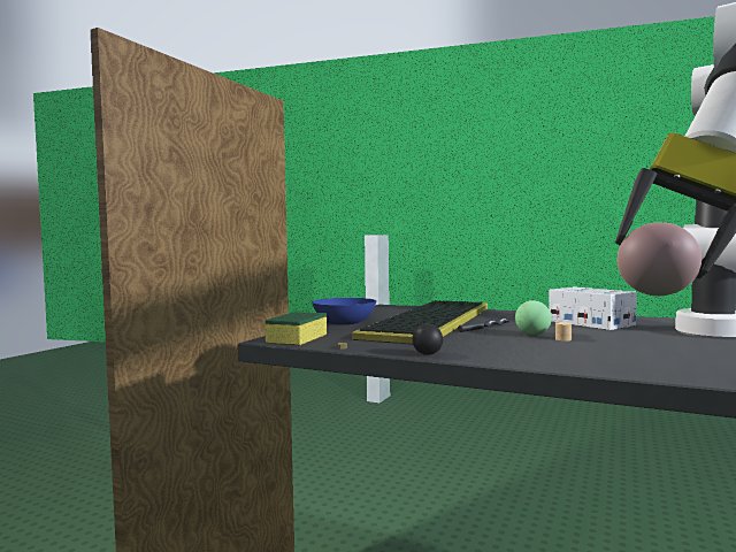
The image puts the spot at pixel (543,434) at a depth of 260.8 centimetres.
From the viewpoint of this photo, the spot at pixel (442,441) is 253.8 centimetres away.
Checking the keyboard at (423,314) against the ball at (659,259), the farther from the camera turns out to be the keyboard.
The depth of the box at (592,307) is 91.6 centimetres.
The camera is separated from the spot at pixel (331,319) by 97.3 centimetres.
The spot at pixel (657,290) appears at a camera distance of 43.5 centimetres.
